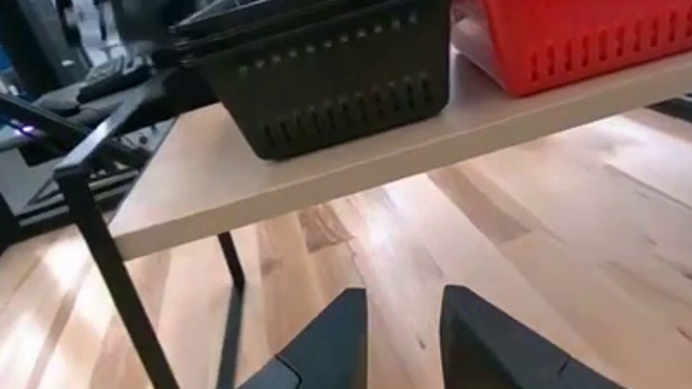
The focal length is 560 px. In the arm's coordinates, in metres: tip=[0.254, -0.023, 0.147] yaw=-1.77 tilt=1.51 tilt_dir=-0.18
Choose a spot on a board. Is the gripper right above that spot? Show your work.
Board: at (484, 128)
Going straight down, the gripper lands: below the image
Gap right in the image: about 0.044 m
Gap up in the image: about 0.131 m
Image right, in the arm's axes = (cos(yaw), sin(yaw)) = (cos(-1.77), sin(-1.77)) = (-0.198, -0.980)
Image up, in the arm's axes = (-sin(yaw), cos(yaw)) = (0.980, -0.198)
Move = gap right * image right + gap up * image up = 0.044 * (-0.198, -0.980) + 0.131 * (0.980, -0.198) = (0.120, -0.069) m
New position = tip + move = (0.254, -0.023) + (0.120, -0.069) = (0.374, -0.092) m
Length of the move = sqrt(0.120^2 + (-0.069)^2) = 0.138 m
Lined up (within 0.02 m)? 0.138 >= 0.02, so no
